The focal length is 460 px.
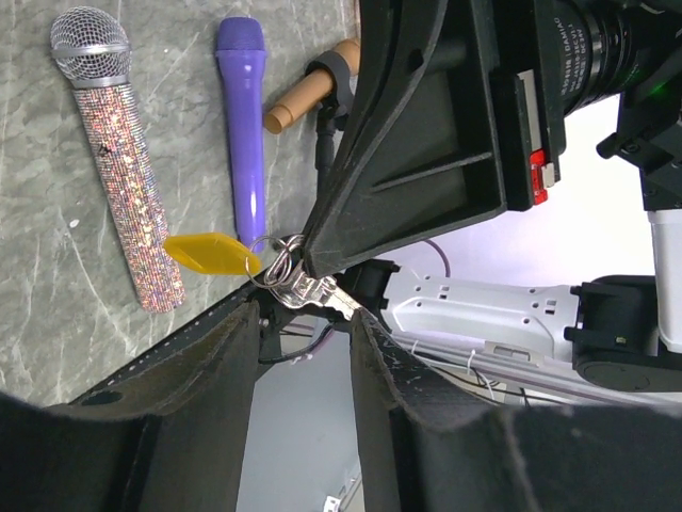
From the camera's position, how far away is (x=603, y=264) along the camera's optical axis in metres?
0.700

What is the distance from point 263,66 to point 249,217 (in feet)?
0.499

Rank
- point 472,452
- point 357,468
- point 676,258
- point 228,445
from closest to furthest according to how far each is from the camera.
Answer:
point 472,452, point 228,445, point 676,258, point 357,468

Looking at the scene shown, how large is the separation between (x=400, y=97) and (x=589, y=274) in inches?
26.29

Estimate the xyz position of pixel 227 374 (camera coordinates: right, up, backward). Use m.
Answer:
(-0.025, -0.026, -0.100)

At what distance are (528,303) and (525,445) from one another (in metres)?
0.461

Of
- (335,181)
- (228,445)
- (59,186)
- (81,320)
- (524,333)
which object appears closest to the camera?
(228,445)

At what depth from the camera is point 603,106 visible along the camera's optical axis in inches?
24.67

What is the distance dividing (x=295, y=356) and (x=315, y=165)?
0.262m

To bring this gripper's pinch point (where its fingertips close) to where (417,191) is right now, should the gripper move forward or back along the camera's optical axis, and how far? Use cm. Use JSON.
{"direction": "forward", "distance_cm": 2.7}

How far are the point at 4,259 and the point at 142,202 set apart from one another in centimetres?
9.9

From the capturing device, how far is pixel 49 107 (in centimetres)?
31.5

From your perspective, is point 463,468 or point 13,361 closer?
point 463,468

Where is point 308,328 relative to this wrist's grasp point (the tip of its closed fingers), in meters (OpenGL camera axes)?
(-0.036, -0.087, -0.526)

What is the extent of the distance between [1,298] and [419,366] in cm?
32.1

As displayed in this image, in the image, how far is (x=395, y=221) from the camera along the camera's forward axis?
0.572 feet

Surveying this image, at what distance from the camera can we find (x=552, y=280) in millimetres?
745

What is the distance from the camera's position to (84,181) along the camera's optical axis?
0.344 metres

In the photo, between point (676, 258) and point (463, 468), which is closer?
point (463, 468)

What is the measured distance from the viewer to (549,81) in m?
0.166

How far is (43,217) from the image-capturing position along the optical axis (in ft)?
1.047

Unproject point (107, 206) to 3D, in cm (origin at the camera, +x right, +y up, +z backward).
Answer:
(-19.0, 4.0, -36.4)

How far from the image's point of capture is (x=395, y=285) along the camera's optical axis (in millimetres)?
532

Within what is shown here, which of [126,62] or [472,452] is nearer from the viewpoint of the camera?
[472,452]

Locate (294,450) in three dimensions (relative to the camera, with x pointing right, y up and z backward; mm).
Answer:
(-70, -291, -684)

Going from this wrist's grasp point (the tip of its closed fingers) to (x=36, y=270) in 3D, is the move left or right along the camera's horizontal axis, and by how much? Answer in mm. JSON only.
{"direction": "left", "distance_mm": 207}

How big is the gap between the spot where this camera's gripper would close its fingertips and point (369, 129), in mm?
68
